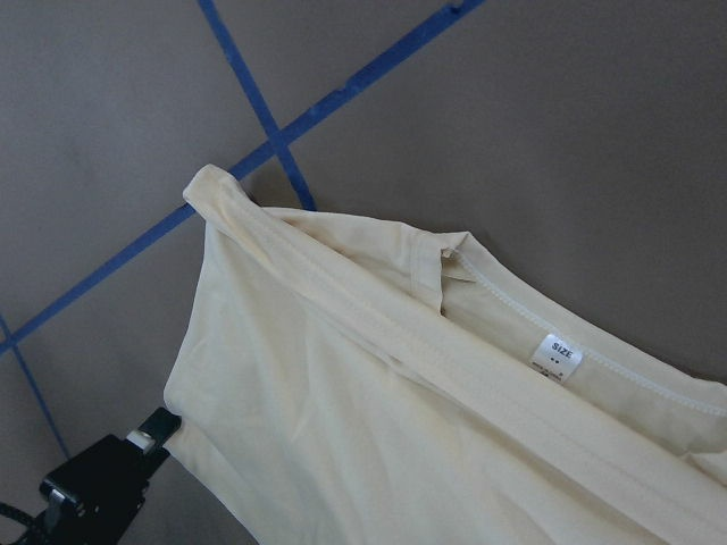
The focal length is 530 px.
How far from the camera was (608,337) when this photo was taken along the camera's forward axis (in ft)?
0.843

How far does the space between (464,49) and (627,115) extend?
83mm

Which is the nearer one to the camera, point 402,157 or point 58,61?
point 402,157

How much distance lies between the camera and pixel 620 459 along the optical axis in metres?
0.259

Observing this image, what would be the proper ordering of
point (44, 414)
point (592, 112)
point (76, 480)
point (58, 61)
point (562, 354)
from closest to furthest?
1. point (592, 112)
2. point (562, 354)
3. point (76, 480)
4. point (58, 61)
5. point (44, 414)

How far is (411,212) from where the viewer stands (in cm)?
29.1

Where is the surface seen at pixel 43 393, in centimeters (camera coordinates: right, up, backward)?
(-31.7, -12.1, -51.7)

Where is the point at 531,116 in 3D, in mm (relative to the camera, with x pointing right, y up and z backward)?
(80, 74, -252)

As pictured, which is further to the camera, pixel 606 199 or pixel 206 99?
pixel 206 99

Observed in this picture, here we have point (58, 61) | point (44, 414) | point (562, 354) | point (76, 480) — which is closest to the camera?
point (562, 354)

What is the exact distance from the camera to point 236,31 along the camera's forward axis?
317 mm

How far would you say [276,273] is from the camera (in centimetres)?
32.7

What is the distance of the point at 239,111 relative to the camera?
33.0 centimetres

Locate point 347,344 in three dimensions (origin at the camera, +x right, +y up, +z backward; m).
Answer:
(-0.011, -0.045, -0.317)

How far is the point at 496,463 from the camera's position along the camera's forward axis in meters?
0.287

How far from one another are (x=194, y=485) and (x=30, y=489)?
273 mm

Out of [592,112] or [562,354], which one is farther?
[562,354]

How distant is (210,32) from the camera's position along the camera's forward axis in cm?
32.6

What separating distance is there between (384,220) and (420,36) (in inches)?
3.77

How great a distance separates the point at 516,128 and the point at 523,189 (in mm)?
29

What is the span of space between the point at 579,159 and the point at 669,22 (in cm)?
6.5

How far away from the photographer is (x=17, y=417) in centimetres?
55.2

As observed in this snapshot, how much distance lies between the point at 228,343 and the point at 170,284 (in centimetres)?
7.6
